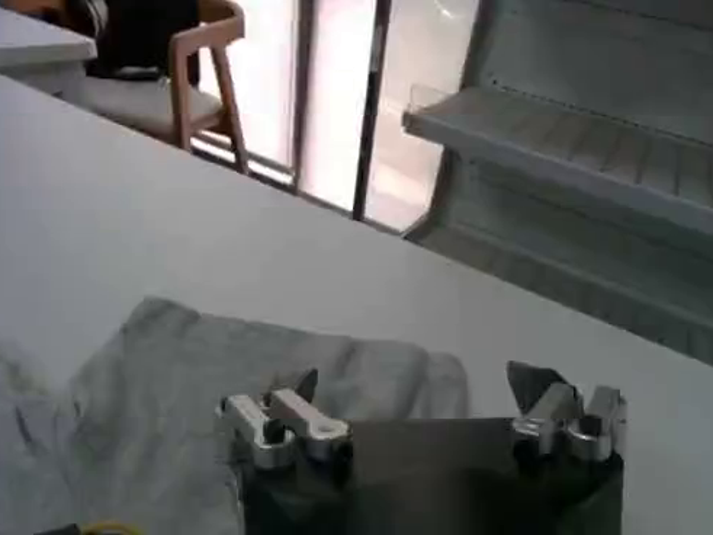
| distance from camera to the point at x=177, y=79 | 1.3 metres |
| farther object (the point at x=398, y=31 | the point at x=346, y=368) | the point at x=398, y=31 |
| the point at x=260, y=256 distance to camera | 0.3 metres |
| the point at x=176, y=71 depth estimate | 1.3 metres |
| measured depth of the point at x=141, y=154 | 0.4 metres |
